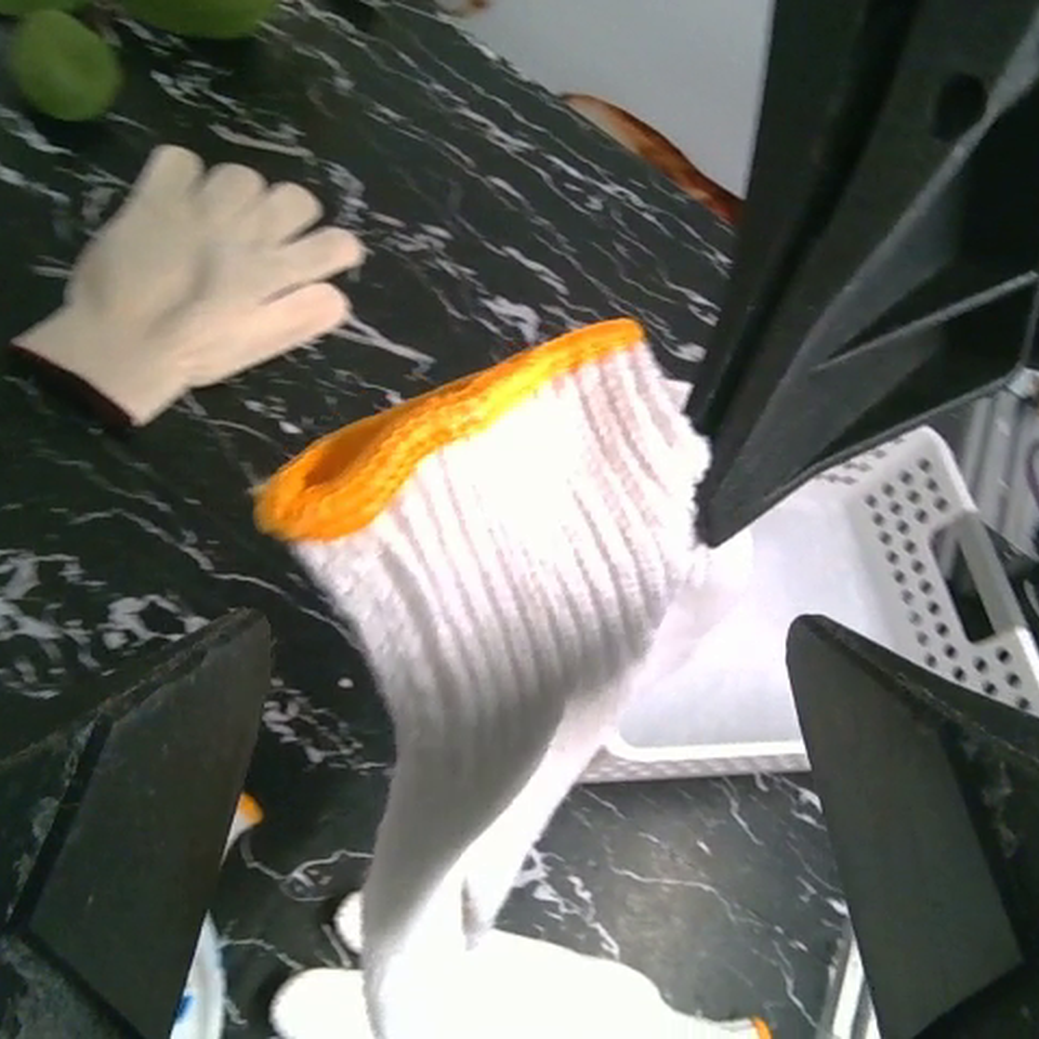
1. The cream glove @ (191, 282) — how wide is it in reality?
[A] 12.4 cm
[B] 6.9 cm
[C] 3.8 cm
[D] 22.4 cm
A
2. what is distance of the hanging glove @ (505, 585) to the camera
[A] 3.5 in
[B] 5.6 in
B
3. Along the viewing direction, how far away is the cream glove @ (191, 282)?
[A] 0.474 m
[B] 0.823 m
A
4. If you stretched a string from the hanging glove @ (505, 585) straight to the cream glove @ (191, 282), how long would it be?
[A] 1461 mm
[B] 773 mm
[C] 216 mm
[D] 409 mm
D
